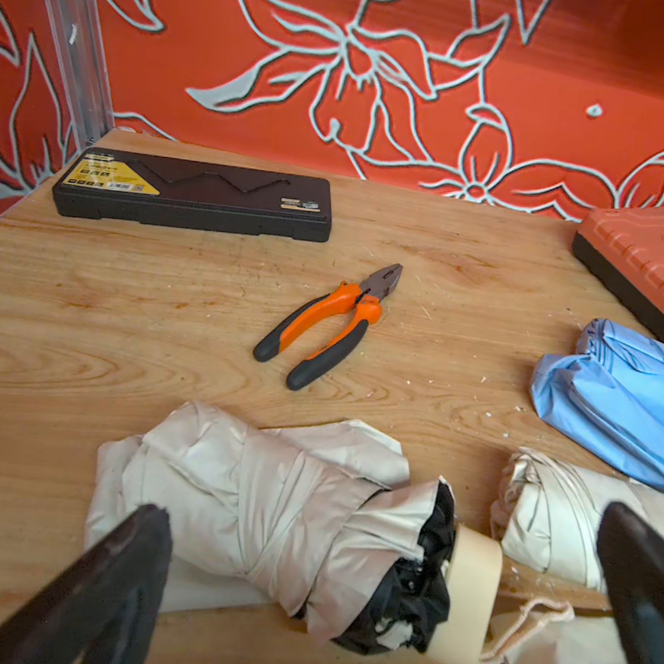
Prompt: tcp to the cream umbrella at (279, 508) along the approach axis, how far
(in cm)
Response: Around 7.0 centimetres forward.

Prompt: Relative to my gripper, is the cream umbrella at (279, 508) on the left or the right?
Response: The cream umbrella at (279, 508)? left.

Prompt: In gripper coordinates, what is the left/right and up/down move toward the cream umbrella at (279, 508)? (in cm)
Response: The gripper should go 4.7 centimetres left and 8.8 centimetres down.

